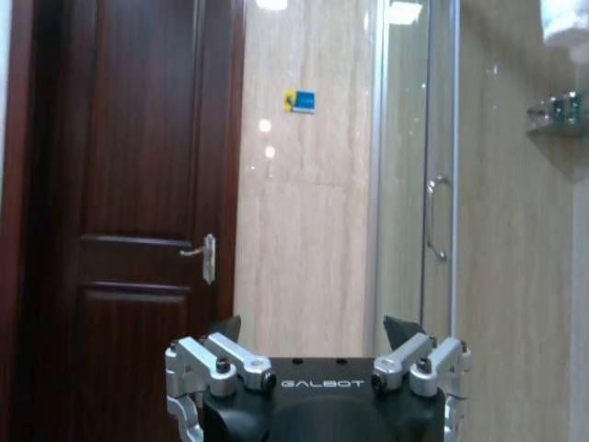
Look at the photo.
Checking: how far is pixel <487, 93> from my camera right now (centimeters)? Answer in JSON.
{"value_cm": 111.8}
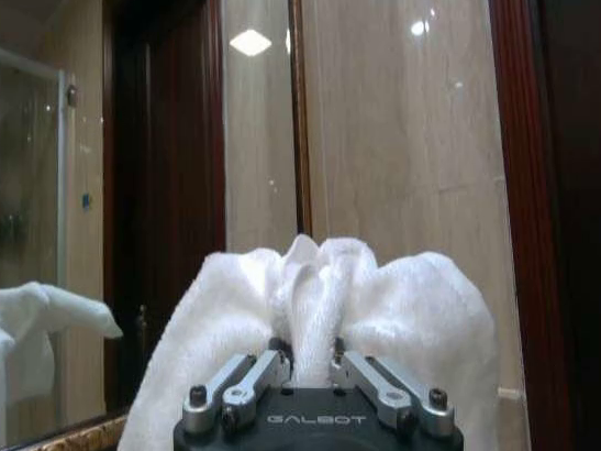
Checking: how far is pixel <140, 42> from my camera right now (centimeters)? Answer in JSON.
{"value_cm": 160.2}
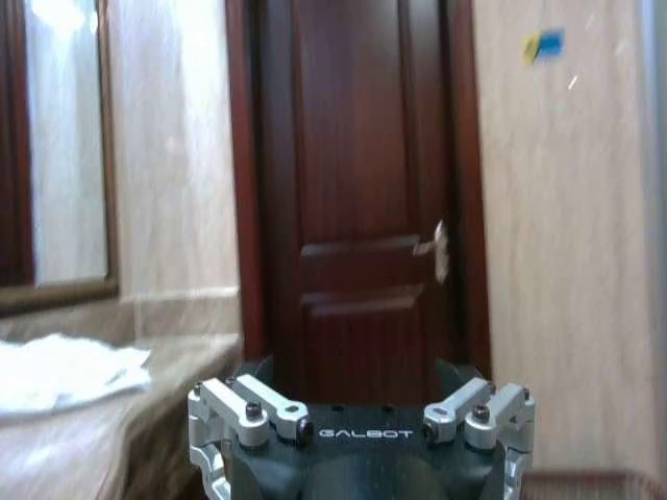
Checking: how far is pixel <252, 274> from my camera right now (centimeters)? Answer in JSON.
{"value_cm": 114.5}
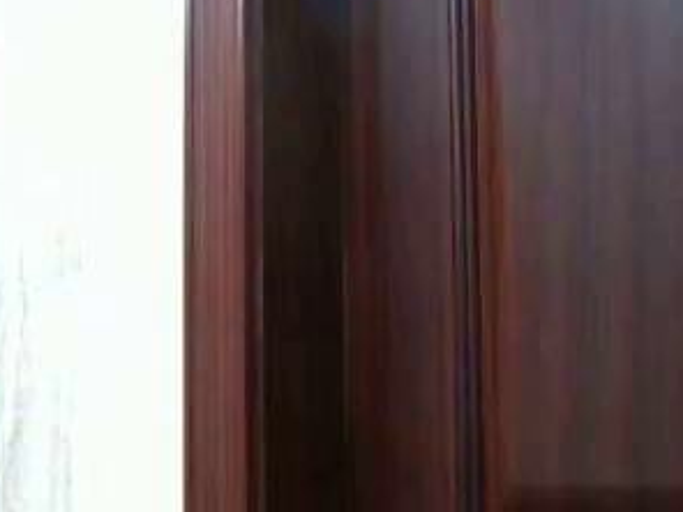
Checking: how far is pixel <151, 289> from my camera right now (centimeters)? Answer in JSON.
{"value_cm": 71.8}
